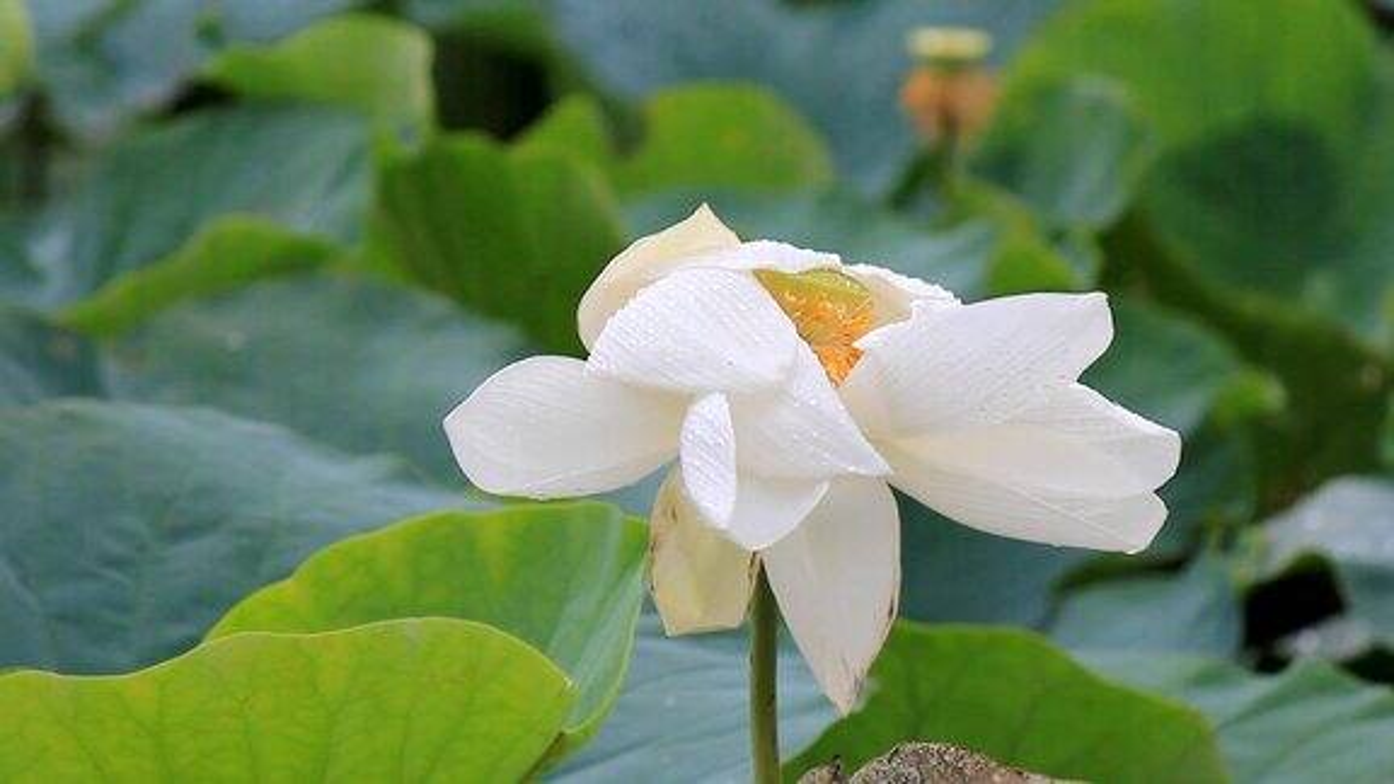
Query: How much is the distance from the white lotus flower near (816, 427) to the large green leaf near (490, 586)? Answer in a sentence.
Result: Measured in 3D, the distance from the white lotus flower near (816, 427) to the large green leaf near (490, 586) is 0.285m.
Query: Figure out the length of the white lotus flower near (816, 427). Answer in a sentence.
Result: Tip to tip, the white lotus flower near (816, 427) measures about 0.191m.
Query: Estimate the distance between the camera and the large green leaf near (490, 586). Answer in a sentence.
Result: Measured from the camera, the large green leaf near (490, 586) is 1.415m away.
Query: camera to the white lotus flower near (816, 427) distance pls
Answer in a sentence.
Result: Relative to the camera, the white lotus flower near (816, 427) sits at a depth of 1.152m.
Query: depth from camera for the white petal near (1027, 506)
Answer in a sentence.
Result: The camera is separated from the white petal near (1027, 506) by 1.187m.
